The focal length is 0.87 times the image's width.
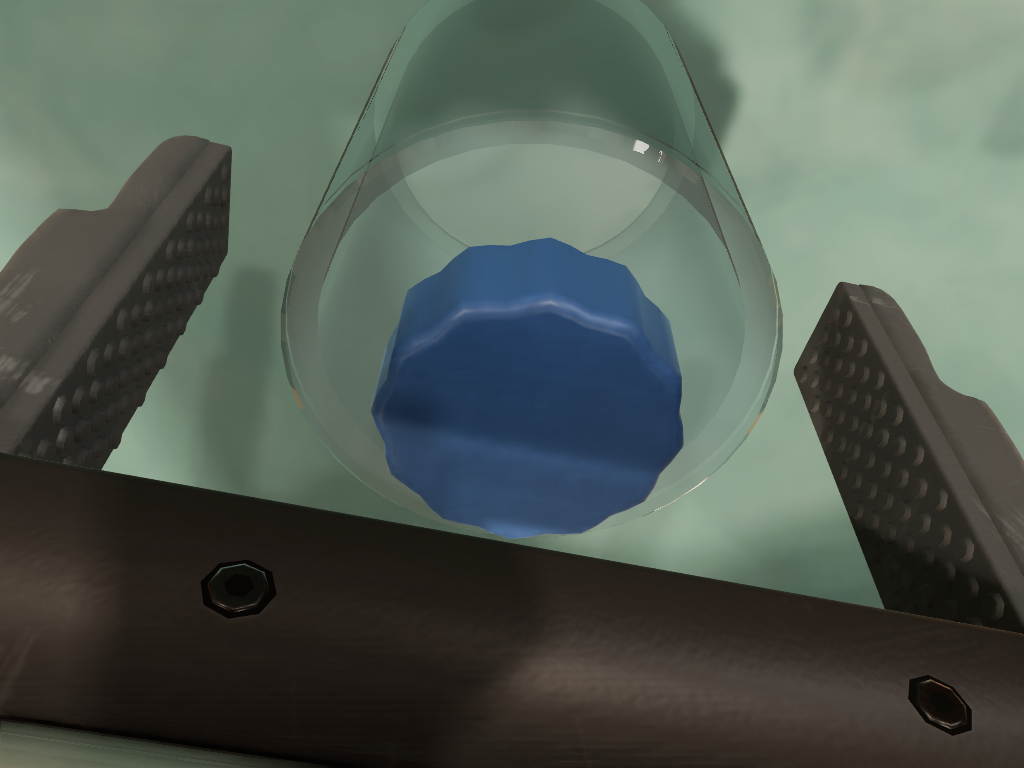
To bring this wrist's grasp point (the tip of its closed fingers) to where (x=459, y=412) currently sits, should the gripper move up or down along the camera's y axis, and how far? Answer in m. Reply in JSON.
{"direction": "down", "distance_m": 0.024}

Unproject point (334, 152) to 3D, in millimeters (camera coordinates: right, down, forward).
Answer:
(-40, -52, 202)

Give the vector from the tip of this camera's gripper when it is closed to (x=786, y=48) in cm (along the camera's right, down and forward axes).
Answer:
(5.3, -5.0, 3.5)

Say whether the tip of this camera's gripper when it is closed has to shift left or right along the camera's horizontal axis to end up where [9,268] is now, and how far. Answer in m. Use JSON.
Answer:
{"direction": "left", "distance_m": 0.061}

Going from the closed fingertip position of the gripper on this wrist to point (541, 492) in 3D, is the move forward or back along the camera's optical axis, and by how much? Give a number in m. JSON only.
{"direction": "back", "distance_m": 0.030}

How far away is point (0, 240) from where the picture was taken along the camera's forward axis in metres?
0.218

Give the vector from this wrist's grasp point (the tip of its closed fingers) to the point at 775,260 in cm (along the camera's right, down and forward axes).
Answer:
(6.0, -1.0, 6.4)

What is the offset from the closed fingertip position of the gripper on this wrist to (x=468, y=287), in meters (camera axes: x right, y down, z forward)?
(-0.009, 0.008, -0.044)

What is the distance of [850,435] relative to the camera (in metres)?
0.137

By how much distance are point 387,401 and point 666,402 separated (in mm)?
35

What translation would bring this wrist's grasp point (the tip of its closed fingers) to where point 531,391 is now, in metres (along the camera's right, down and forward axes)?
(-0.001, 0.021, -0.041)

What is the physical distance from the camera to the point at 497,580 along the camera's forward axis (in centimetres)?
6.5

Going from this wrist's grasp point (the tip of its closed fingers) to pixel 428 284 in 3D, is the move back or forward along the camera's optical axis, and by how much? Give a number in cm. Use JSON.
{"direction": "back", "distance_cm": 3.4}

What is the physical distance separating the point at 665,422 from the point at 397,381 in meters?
0.034

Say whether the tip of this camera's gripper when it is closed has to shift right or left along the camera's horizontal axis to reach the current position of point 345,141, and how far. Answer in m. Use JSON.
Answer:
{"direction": "left", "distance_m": 0.041}

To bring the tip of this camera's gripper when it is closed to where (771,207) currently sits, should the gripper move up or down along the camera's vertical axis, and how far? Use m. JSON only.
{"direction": "up", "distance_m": 0.021}

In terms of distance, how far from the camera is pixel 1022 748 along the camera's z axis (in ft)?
0.208

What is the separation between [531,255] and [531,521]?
0.037 m

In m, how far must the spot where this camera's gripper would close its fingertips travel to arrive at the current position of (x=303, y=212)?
0.083

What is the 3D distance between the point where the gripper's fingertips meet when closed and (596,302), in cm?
4.6
